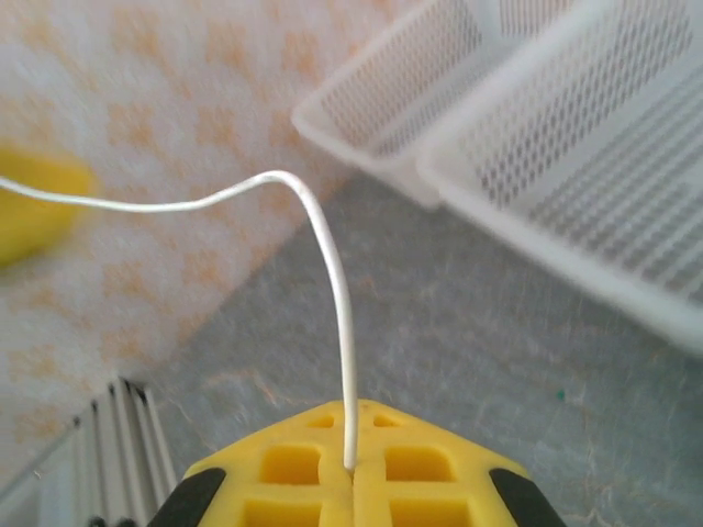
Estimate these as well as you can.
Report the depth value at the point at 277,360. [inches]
17.5in

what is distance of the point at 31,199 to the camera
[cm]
15.4cm

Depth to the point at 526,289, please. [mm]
350mm

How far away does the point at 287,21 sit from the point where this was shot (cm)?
52.0cm

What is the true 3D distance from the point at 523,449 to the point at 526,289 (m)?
0.126m

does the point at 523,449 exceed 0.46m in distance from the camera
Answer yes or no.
No

